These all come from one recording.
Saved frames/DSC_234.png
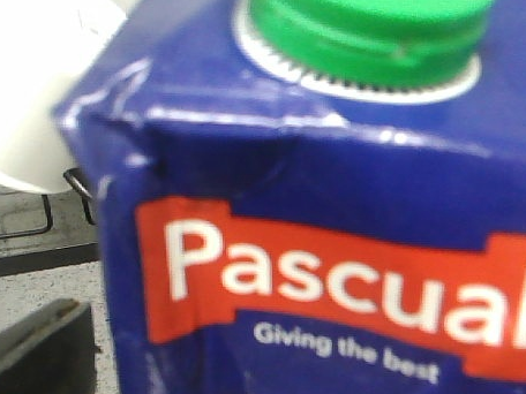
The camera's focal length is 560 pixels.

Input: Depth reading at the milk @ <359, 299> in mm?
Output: 63 millimeters
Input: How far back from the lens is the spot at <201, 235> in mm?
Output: 64 millimeters
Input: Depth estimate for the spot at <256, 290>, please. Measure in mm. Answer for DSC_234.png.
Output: 66 millimeters
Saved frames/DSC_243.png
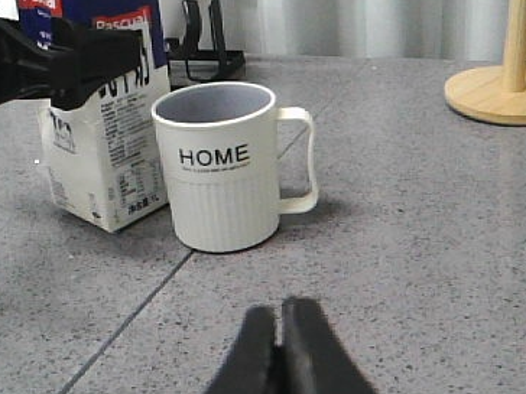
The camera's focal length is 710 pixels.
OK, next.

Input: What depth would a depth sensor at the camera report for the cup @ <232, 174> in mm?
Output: 454 millimeters
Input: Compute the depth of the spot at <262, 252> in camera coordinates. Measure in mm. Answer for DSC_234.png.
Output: 64 millimeters
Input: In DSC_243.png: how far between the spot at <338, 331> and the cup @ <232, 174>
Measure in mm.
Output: 121 millimeters
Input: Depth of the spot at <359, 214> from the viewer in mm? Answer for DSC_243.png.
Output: 516 millimeters
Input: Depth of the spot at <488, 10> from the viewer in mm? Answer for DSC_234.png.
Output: 66 millimeters
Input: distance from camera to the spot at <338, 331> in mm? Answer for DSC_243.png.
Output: 402 millimeters
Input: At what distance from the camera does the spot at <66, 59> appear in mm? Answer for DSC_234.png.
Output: 274 millimeters
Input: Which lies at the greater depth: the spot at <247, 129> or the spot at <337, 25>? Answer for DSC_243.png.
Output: The spot at <337, 25>
